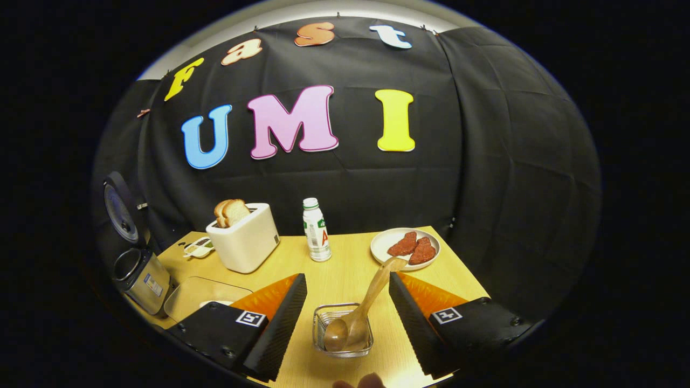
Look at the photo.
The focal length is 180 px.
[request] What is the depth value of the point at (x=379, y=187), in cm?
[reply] around 68 cm
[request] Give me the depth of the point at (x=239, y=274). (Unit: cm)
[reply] around 39 cm
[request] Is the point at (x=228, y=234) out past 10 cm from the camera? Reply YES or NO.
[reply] YES
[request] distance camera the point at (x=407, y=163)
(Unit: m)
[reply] around 0.67 m
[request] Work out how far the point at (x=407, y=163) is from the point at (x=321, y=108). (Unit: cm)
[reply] around 43 cm
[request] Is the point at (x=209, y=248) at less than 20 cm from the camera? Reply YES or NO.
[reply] NO
